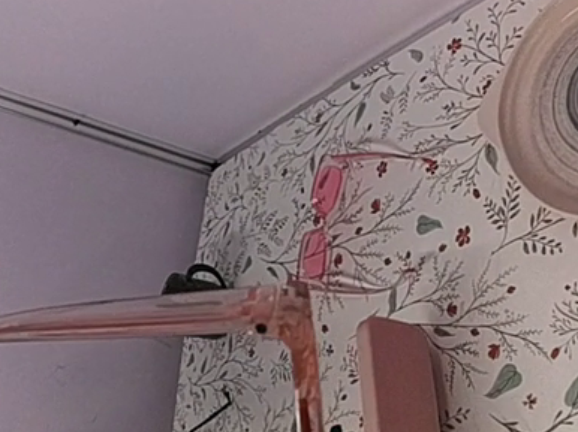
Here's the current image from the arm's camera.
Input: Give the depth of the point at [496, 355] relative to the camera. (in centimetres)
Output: 34.1 centimetres.
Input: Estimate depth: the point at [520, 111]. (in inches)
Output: 14.2 inches.
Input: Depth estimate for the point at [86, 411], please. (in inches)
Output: 32.4 inches.
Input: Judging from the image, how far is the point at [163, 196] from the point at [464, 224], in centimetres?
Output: 69.8 centimetres.
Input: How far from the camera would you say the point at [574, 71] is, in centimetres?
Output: 32.3 centimetres.
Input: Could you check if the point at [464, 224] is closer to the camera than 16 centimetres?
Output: No.
